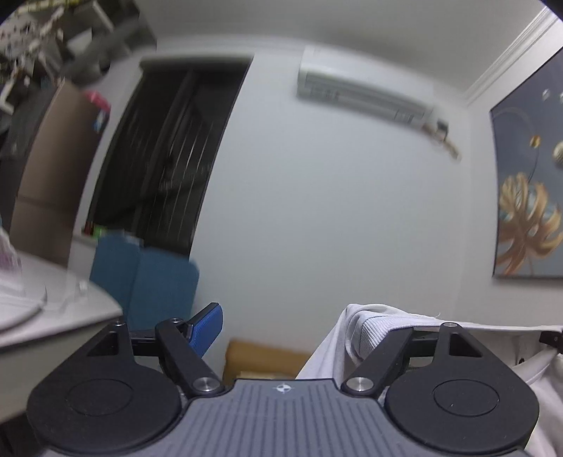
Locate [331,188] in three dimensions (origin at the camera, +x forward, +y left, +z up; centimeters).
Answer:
(128.8, -23.6, 27.8)

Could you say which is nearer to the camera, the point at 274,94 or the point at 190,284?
the point at 190,284

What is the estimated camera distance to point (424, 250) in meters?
1.244

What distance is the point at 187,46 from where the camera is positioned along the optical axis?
54.55 inches

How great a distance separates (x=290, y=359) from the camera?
114.4 cm

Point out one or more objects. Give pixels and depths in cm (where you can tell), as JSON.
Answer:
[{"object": "cardboard box", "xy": [46, 176]}, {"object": "dark doorway", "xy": [169, 158], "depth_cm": 146.3}, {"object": "blue panel", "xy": [148, 281], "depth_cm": 111.4}, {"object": "white garment", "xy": [373, 338]}]

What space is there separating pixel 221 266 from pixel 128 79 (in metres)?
1.630

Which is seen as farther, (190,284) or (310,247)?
(310,247)

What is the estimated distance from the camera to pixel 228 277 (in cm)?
127.7

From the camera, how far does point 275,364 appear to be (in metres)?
1.102

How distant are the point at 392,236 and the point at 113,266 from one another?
1.480m

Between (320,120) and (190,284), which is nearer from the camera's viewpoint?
(190,284)

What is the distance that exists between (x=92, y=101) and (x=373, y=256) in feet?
6.544

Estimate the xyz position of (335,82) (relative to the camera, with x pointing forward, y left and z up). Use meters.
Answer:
(1.208, -0.274, 0.880)

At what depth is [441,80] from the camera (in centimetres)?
130.0

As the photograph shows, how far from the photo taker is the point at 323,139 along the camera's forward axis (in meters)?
1.310

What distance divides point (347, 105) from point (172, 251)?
1.282m

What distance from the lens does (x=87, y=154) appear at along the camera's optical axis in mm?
1341
